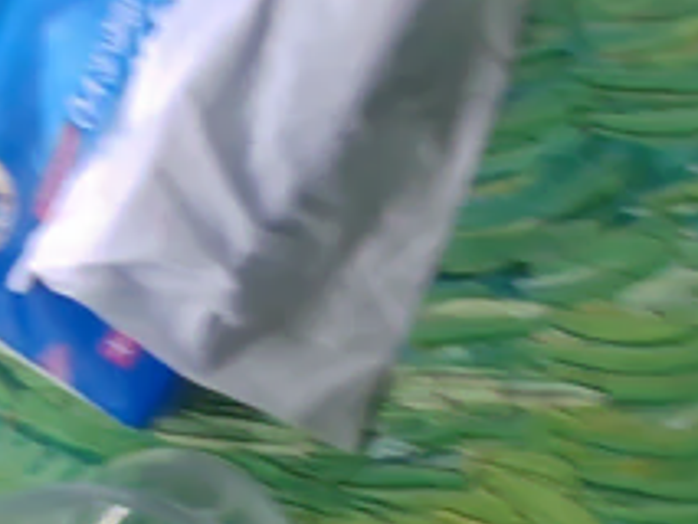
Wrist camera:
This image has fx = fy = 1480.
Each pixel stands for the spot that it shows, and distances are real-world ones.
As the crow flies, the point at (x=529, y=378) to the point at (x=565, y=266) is 33 mm.
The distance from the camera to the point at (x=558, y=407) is 413 mm.
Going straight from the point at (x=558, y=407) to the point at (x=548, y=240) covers 47 mm.
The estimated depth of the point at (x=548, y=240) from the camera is 414 mm.
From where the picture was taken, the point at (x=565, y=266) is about 414 mm away.
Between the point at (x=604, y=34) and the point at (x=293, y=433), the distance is 140 mm.
